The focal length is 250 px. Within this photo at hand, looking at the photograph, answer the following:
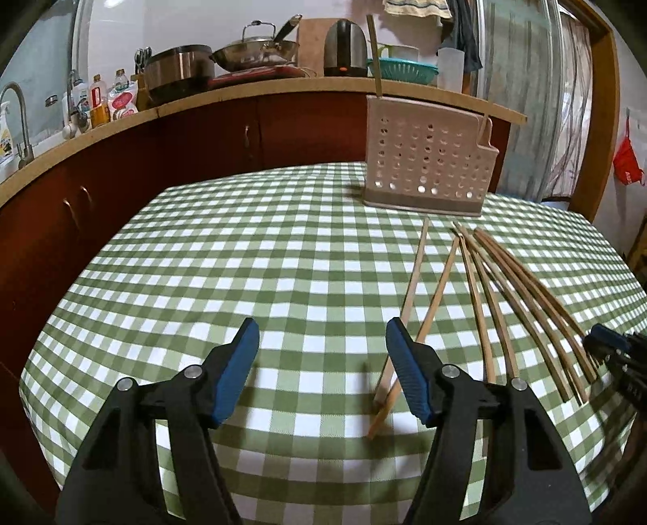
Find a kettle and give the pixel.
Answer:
[346, 49]

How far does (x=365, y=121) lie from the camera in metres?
0.573

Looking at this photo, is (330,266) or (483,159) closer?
(330,266)

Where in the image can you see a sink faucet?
(25, 129)

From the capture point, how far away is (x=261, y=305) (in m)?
0.194

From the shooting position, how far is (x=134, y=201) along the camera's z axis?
0.567 metres

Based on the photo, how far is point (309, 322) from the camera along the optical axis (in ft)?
0.592

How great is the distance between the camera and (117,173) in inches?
18.61

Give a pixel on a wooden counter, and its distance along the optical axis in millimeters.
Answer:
(243, 91), 527 millimeters

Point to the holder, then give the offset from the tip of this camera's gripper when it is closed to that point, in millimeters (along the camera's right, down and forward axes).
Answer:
(429, 162), offset (132, -158, 142)

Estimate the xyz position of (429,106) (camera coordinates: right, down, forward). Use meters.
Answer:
(0.121, -0.176, 0.226)

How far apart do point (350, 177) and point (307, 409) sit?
1.231 ft

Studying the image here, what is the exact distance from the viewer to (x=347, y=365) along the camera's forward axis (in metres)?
0.153

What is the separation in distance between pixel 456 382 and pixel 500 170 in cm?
79.6

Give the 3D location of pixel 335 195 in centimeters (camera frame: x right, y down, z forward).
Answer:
(1.8, -9.6, 35.4)

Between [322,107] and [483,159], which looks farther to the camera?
[322,107]

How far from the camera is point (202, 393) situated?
0.067 meters

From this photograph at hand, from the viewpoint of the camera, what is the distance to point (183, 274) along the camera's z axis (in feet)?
0.734

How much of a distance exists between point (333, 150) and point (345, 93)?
0.545 ft

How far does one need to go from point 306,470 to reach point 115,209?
72.4 centimetres
